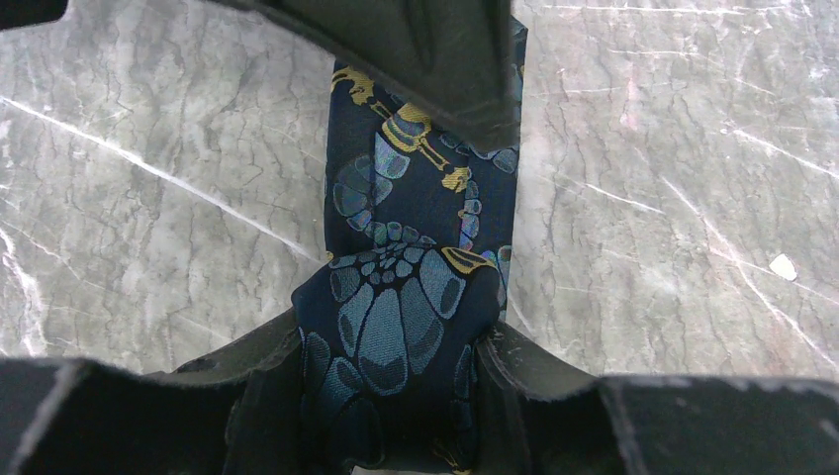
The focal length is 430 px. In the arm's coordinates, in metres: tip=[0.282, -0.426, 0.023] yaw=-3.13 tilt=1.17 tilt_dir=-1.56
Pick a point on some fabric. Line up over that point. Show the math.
Fabric: pixel (397, 307)
Where the gripper would land: (400, 290)
Offset right in the picture ≈ 0.002 m
Offset up in the picture ≈ -0.012 m
Picture right, in the arm's axes = (cos(yaw), sin(yaw)) = (cos(-3.13), sin(-3.13)) = (-1.000, -0.012)
Picture up, in the arm's axes = (-sin(yaw), cos(yaw)) = (0.012, -1.000)
Move = offset right × picture right + offset up × picture up = 0.002 × (-1.000, -0.012) + (-0.012) × (0.012, -1.000) = (-0.002, 0.012) m
New position = tip + move = (0.282, -0.426) + (-0.002, 0.012) = (0.280, -0.414) m
Length of the move = √((-0.002)² + 0.012²) = 0.012 m
Lined up to begin with (within 0.02 m)? 0.012 < 0.02, so yes
